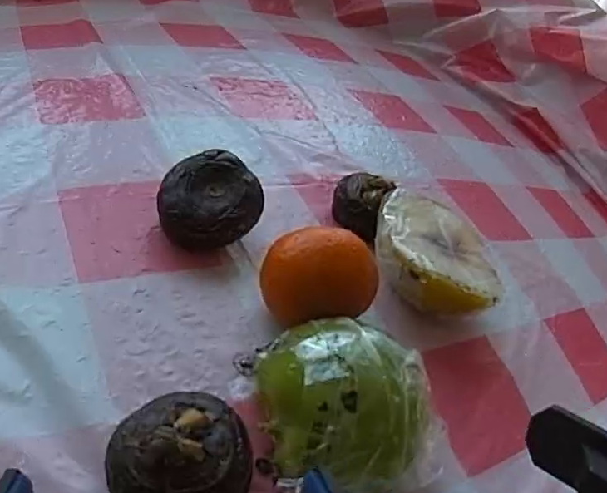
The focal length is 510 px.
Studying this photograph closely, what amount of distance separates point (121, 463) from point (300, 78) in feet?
1.038

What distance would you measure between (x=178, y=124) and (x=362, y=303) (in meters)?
0.149

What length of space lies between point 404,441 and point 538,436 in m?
0.039

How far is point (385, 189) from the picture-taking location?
0.781 ft

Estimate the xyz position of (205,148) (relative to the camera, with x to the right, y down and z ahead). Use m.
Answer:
(-0.047, -0.051, 0.255)

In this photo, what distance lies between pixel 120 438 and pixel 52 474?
25 mm

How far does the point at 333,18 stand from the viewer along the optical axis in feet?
1.774

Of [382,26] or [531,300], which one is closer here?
[531,300]

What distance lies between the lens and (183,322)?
17.1 centimetres

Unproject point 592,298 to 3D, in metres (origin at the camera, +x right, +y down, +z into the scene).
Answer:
(0.197, 0.023, 0.305)

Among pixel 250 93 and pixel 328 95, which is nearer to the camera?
pixel 250 93

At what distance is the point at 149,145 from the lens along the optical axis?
0.792ft

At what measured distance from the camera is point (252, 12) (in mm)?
472

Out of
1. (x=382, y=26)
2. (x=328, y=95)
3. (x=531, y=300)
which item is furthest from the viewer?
(x=382, y=26)

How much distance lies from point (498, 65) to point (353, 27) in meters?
0.163

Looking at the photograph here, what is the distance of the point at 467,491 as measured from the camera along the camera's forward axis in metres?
0.163

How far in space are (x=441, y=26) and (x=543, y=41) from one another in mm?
124

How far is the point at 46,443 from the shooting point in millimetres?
122

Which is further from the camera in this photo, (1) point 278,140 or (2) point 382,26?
(2) point 382,26

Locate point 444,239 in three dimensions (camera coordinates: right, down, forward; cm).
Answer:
(6.1, -0.5, 21.7)

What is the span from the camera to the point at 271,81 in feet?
1.135

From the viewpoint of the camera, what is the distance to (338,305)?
169mm

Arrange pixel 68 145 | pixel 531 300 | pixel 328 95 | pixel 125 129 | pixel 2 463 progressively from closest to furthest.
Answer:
pixel 2 463, pixel 68 145, pixel 125 129, pixel 531 300, pixel 328 95
